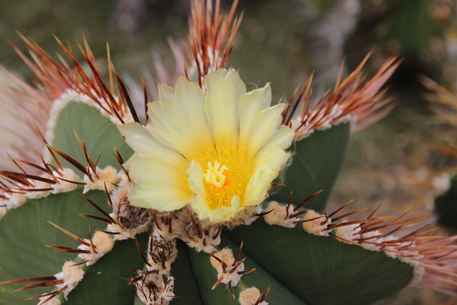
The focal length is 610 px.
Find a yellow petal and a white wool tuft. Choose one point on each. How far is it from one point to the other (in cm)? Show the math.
Yellow petal: pixel (192, 114), depth ≈ 26.9 cm
White wool tuft: pixel (229, 262), depth ≈ 26.8 cm
Gap across the image ≈ 6.7 cm
Depth gap = 26.9 - 26.8 = 0.1 cm
Straight-line distance = √(gap across the image² + depth gap²) = √(6.7² + 0.1²) = 6.7 cm
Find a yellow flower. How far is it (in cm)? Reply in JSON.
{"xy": [207, 147], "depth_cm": 27.9}
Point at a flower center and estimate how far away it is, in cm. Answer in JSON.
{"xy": [223, 176], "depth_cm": 25.9}
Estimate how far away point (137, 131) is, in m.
0.261
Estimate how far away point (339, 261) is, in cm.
29.8
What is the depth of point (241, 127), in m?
0.270
